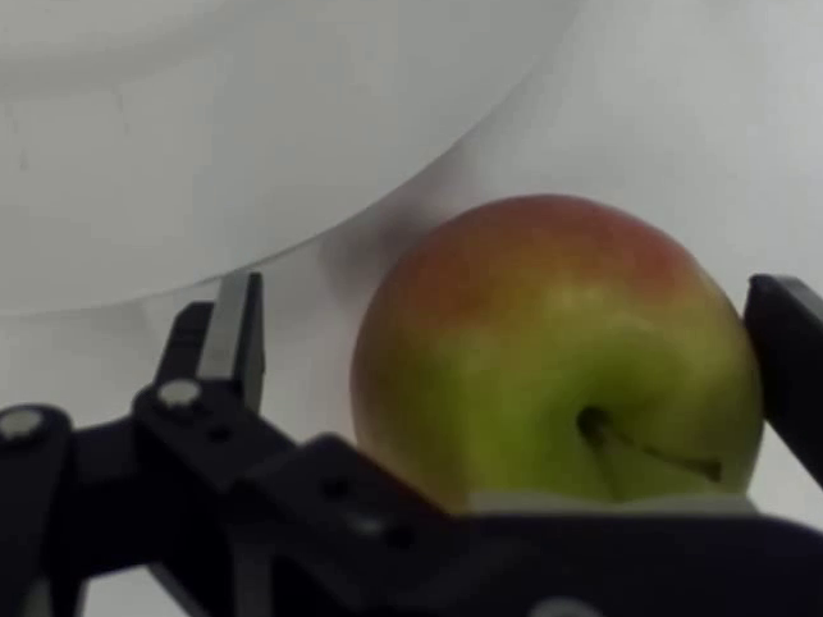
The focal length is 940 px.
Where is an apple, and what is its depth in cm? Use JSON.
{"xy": [553, 350], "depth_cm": 14.7}
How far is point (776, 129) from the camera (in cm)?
21.0
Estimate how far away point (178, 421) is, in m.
0.113
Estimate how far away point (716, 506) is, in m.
0.111
